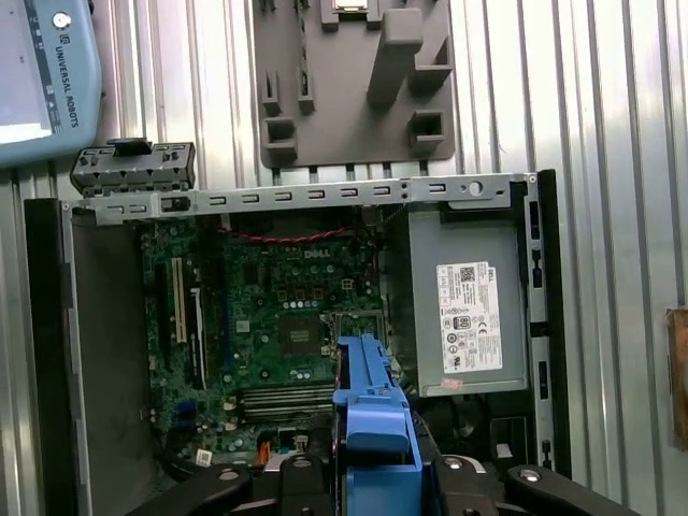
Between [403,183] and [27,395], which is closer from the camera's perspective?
[403,183]

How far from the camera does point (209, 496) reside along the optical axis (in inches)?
3.70

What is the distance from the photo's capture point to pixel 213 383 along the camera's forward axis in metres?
0.437

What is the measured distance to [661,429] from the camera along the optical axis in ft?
1.528

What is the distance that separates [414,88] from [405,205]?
7.99 inches

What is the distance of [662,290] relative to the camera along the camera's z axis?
46.5 centimetres

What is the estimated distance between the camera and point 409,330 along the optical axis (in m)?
0.327

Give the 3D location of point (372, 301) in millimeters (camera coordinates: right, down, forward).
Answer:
(29, 40, 440)

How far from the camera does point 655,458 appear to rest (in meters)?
0.466

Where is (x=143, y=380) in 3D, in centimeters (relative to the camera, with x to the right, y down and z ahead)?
(-20.3, 11.9, 42.8)

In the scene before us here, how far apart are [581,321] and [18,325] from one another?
1.998ft

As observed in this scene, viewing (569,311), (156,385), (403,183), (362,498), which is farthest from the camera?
(569,311)

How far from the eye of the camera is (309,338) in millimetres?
439

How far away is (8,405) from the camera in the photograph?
1.482 ft

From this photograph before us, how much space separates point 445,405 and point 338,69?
1.225 feet

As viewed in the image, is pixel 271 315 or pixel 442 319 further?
pixel 271 315

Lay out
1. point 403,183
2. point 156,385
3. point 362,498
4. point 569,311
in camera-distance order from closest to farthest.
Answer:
1. point 362,498
2. point 403,183
3. point 156,385
4. point 569,311

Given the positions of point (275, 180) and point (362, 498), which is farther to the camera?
point (275, 180)

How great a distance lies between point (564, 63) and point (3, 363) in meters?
0.691

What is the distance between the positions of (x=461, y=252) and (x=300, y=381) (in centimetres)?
22.8

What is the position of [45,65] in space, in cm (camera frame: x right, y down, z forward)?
(-29.3, -19.4, 41.3)

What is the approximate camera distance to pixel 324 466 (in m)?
0.114

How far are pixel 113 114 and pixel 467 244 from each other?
391 millimetres
